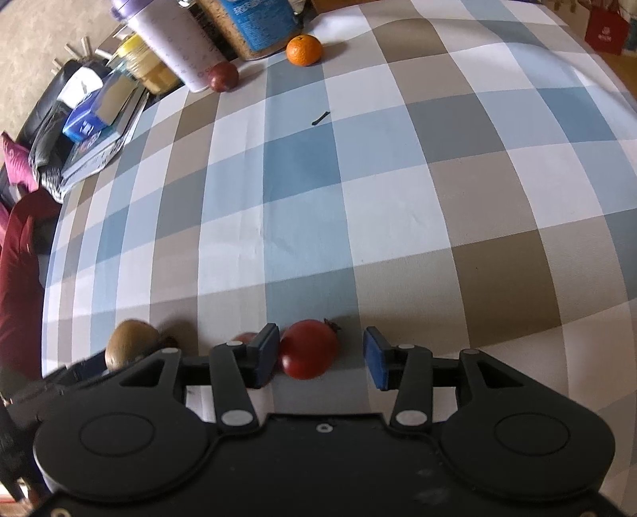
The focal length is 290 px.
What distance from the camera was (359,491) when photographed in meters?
0.038

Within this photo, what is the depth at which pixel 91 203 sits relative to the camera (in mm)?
352

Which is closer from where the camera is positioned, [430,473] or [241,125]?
[430,473]

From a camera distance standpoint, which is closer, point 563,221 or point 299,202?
point 563,221

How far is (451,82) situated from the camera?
8.32 inches

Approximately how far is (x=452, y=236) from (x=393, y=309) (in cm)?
6.1

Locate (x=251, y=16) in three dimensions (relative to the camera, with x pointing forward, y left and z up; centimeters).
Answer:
(24.0, 8.3, 27.2)

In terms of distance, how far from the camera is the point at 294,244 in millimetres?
213

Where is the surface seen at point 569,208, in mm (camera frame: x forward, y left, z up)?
(154, -172, 37)

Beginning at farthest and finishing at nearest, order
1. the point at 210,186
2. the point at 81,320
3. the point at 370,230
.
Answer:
the point at 81,320
the point at 210,186
the point at 370,230

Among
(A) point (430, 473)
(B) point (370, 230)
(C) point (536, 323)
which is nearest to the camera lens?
(A) point (430, 473)

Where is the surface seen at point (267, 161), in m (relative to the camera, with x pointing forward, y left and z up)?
(0.245, 0.050, 0.087)

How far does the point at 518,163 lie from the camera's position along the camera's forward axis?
0.574ft

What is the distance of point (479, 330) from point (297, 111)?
0.777 feet

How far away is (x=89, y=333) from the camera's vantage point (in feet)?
0.891

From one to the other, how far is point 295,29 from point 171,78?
205 mm

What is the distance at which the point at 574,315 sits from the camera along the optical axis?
13.7 cm

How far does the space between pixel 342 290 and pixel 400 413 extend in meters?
0.134

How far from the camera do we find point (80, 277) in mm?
310

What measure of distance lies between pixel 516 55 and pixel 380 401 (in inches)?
12.92

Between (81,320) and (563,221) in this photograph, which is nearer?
(563,221)

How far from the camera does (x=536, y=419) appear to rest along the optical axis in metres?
0.047

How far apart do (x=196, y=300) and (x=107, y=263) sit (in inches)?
6.80
